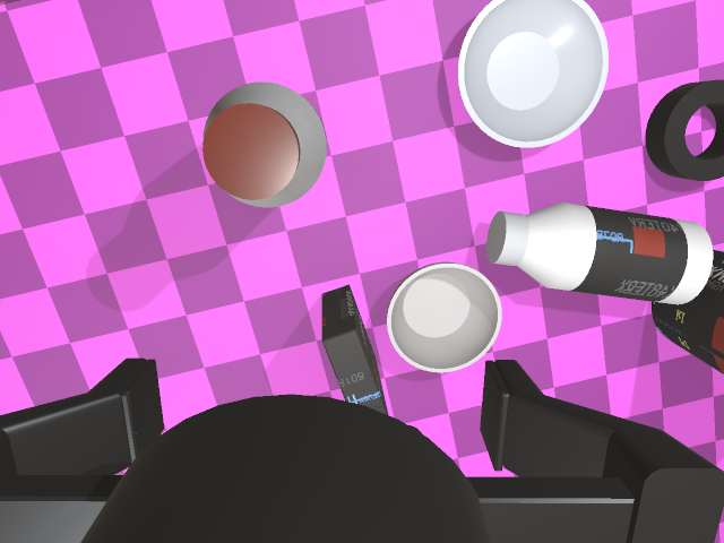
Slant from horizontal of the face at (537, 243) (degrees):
29
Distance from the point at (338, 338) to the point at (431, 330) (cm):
9.9
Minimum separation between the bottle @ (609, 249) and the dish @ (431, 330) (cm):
0.8
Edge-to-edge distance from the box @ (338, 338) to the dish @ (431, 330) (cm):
1.3
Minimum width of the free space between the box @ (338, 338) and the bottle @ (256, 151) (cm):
7.1
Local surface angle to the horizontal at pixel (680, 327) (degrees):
90
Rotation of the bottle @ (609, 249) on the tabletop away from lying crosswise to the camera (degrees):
9
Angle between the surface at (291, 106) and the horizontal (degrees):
69
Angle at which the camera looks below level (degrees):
74
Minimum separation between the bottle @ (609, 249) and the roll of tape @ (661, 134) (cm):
2.3
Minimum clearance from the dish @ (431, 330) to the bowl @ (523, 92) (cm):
7.1
